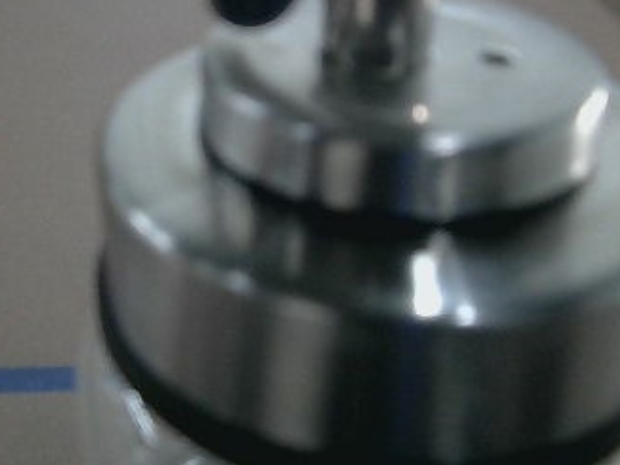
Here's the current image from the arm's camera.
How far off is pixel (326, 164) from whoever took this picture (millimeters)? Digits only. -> 216
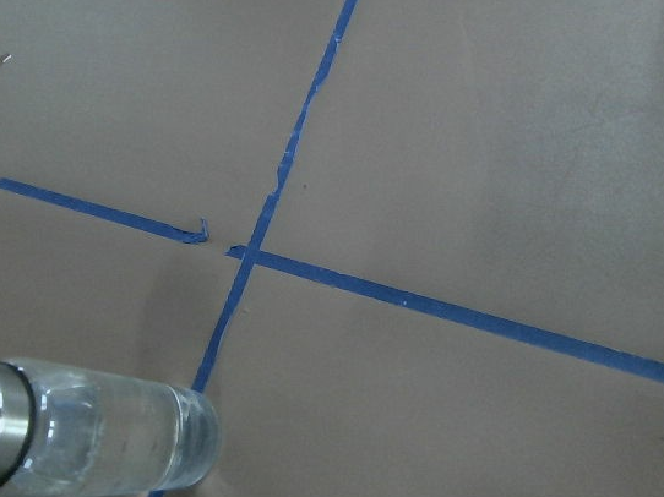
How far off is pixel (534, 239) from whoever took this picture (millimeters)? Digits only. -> 340
